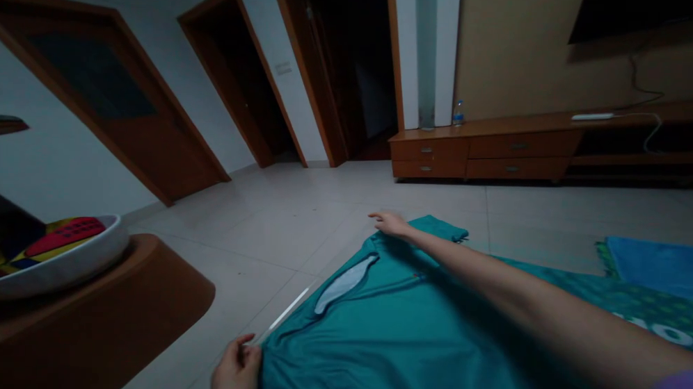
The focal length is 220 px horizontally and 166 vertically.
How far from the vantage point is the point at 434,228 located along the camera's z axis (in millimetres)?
581

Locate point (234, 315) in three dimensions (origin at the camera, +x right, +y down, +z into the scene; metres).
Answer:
(-0.475, 0.687, 0.876)

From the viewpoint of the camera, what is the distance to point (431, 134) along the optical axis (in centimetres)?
175.5

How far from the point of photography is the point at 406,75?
1630 mm

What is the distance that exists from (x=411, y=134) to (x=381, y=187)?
2.210 feet

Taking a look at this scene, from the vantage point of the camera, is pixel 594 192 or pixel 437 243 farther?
pixel 594 192

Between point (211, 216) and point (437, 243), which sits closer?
point (437, 243)

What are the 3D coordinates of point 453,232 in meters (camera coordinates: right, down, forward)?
(0.274, 0.129, 0.557)

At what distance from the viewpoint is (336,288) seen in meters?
0.448

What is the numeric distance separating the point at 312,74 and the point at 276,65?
35.9 centimetres

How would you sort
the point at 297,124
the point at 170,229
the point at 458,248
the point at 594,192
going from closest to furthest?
the point at 458,248
the point at 594,192
the point at 170,229
the point at 297,124

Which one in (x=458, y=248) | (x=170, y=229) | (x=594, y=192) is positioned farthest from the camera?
(x=170, y=229)

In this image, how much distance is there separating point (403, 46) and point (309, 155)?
156.1cm

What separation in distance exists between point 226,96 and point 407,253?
323.1 centimetres

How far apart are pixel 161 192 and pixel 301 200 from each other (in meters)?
1.571

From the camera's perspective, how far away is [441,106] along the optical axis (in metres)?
1.682

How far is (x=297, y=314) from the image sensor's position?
0.400m

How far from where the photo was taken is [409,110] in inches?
71.15

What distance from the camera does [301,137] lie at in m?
2.519

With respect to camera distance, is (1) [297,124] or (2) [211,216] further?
(1) [297,124]

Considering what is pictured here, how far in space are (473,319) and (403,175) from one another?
1553 millimetres

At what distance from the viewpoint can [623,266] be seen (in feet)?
1.317

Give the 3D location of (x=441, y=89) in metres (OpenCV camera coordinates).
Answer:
(0.677, -0.992, 1.619)
